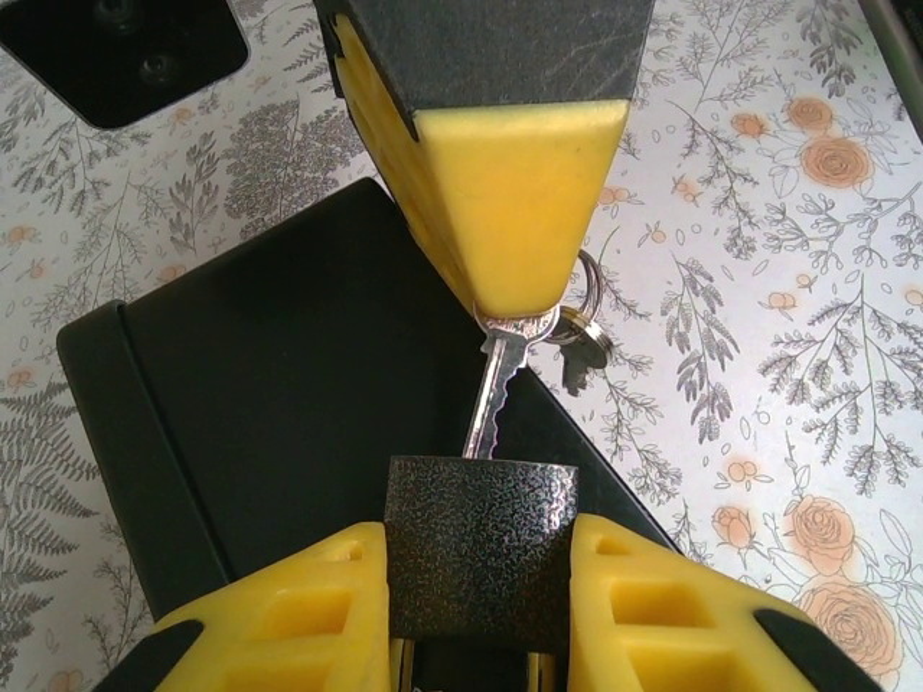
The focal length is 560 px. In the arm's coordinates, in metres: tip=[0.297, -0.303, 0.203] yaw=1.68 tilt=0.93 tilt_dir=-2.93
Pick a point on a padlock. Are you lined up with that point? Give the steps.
Padlock: pixel (483, 555)
Going straight down, the gripper lands at: (477, 552)
Error right in the image ≈ 0.002 m
Error up in the image ≈ -0.001 m
Image right, in the arm's axes = (cos(yaw), sin(yaw)) = (cos(1.68), sin(1.68)) = (-0.109, 0.994)
Image up, in the arm's axes = (-sin(yaw), cos(yaw)) = (-0.994, -0.109)
Move = error right × image right + error up × image up = 0.002 × (-0.109, 0.994) + (-0.001) × (-0.994, -0.109) = (0.001, 0.002) m
Target = tip + move = (0.297, -0.303) + (0.001, 0.002) = (0.298, -0.301) m
Length of the move = √(0.001² + 0.002²) = 0.002 m
Lined up (within 0.02 m)? 0.002 < 0.02, so yes
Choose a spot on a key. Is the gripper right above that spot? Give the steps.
Key: pixel (496, 392)
Going straight down, the gripper lands at: (477, 552)
Error right in the image ≈ 0.004 m
Error up in the image ≈ 0.028 m
Image right, in the arm's axes = (cos(yaw), sin(yaw)) = (cos(1.68), sin(1.68)) = (-0.109, 0.994)
Image up, in the arm's axes = (-sin(yaw), cos(yaw)) = (-0.994, -0.109)
Move = error right × image right + error up × image up = 0.004 × (-0.109, 0.994) + 0.028 × (-0.994, -0.109) = (-0.028, 0.001) m
Target = tip + move = (0.297, -0.303) + (-0.028, 0.001) = (0.269, -0.302) m
Length of the move = √((-0.028)² + 0.001²) = 0.028 m
Lined up (within 0.02 m)? 0.028 ≥ 0.02, so no
